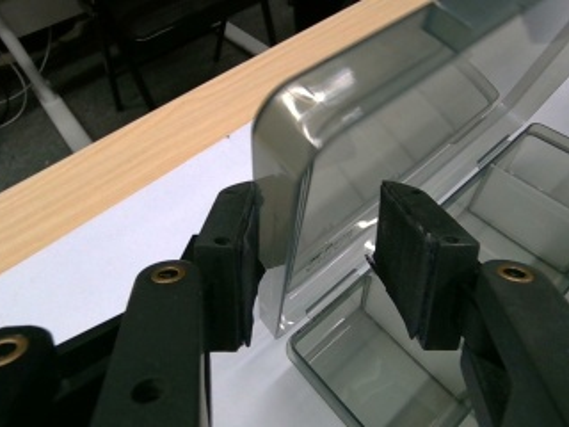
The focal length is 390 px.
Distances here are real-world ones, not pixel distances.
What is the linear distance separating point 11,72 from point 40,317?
65.70 inches

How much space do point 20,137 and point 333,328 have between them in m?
1.445

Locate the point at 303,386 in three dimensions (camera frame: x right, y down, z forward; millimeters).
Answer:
(9, 84, 187)

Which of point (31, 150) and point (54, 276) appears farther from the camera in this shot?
point (31, 150)

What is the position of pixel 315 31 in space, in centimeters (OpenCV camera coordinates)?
(3.4, -20.0, 42.1)

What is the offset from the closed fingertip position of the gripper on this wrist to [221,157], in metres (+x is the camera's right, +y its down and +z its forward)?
(-0.059, -0.043, 0.174)

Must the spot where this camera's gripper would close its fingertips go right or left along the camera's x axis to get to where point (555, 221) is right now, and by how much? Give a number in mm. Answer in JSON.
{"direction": "right", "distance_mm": 127}

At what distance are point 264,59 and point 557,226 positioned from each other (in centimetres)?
30.4

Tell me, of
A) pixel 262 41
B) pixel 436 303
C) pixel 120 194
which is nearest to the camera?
pixel 436 303

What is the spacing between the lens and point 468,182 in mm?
203

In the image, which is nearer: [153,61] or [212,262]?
[212,262]

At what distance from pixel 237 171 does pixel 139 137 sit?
11.6cm

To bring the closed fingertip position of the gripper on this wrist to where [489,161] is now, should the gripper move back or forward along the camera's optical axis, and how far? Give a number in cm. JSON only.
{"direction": "forward", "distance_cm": 9.9}

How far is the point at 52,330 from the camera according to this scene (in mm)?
216

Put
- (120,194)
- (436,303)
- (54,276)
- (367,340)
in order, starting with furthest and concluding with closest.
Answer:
(120,194)
(54,276)
(367,340)
(436,303)

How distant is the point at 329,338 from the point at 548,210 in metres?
0.130

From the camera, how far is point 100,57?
1.550 metres

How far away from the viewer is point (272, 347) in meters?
0.200

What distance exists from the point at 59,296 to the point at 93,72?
152.9cm

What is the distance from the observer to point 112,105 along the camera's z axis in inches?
53.70

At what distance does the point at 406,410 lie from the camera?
6.96 inches

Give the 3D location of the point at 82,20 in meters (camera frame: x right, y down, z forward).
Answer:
(-0.832, -0.796, 1.599)

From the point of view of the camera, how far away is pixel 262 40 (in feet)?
4.944

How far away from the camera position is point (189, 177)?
0.905ft

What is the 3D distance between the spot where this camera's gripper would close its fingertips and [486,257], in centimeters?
15.1

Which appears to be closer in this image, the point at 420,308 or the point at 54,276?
the point at 420,308

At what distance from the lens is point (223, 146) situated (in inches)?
11.49
